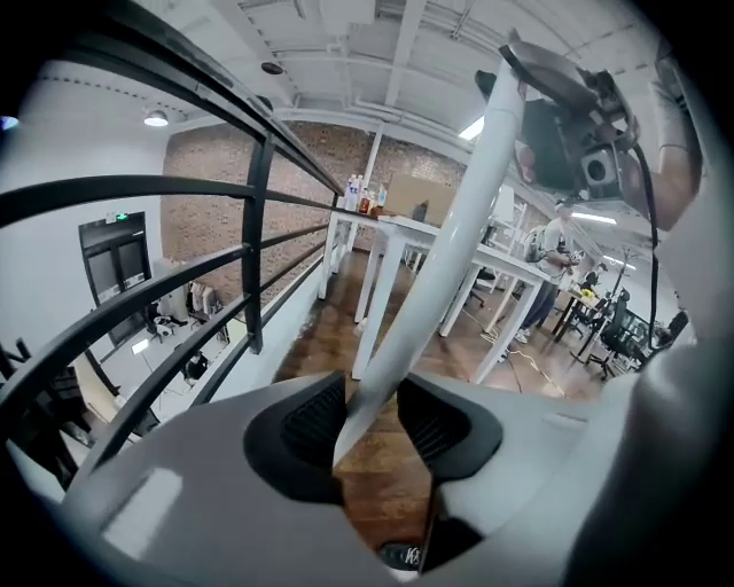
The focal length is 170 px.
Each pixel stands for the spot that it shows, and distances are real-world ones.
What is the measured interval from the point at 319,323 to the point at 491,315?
7.312 feet

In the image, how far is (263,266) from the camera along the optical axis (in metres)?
3.614

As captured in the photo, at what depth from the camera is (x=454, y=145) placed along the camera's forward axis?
266.7cm

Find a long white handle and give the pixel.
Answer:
[459,229]

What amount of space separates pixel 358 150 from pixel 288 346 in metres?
3.536

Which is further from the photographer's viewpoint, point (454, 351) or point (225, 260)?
point (454, 351)

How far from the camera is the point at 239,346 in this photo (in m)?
0.545

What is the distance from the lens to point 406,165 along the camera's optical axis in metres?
2.890

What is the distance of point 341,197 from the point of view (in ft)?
3.943

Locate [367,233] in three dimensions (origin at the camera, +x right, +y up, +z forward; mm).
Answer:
(1, 1134, 3434)

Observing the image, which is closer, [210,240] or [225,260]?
[225,260]

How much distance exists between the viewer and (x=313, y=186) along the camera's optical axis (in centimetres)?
304.4

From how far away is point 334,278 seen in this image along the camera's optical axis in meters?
1.989

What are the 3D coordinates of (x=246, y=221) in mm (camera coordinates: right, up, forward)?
(-379, 210, 457)

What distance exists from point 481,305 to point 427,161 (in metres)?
2.863

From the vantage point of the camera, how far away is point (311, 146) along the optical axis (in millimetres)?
2718

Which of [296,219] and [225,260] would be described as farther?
[296,219]

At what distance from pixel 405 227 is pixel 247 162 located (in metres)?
4.252
